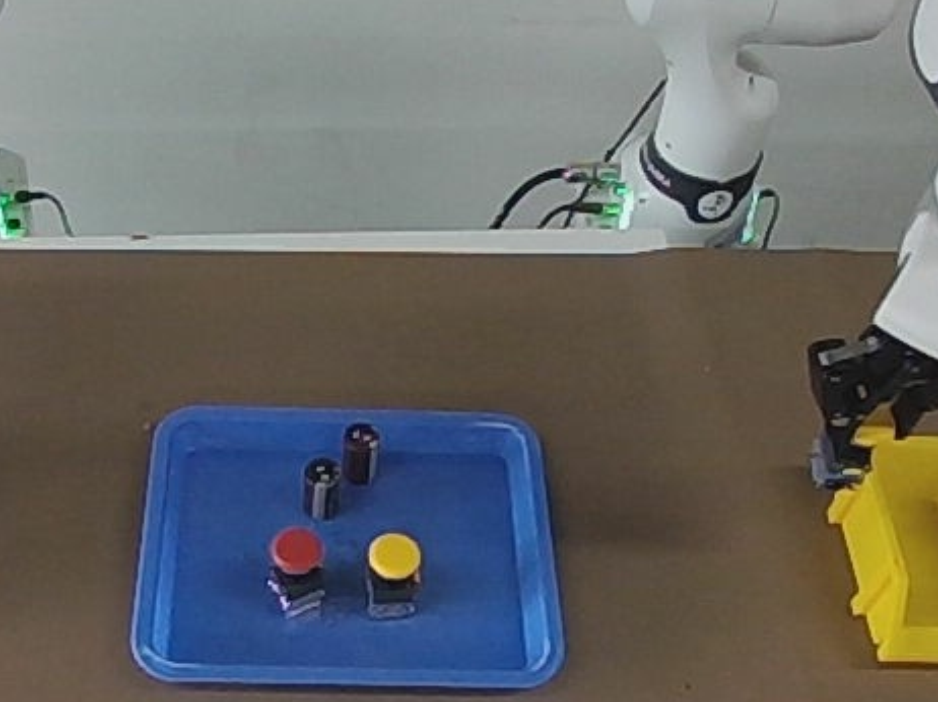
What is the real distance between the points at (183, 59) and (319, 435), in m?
0.911
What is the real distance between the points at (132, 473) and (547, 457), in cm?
35.9
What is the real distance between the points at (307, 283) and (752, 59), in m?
0.478
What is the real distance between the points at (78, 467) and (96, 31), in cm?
91.7
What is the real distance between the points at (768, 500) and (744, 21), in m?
0.445
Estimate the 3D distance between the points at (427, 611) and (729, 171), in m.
0.616
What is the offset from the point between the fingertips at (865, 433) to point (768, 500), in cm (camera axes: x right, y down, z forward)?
1.1, 4.8, 21.1
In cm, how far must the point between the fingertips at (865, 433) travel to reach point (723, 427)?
25.6
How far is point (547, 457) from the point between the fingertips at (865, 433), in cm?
28.5
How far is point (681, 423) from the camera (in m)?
1.120
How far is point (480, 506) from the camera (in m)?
1.069
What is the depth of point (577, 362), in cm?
116.6
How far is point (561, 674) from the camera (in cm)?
96.5
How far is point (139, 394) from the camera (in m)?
1.135
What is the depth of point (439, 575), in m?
1.020
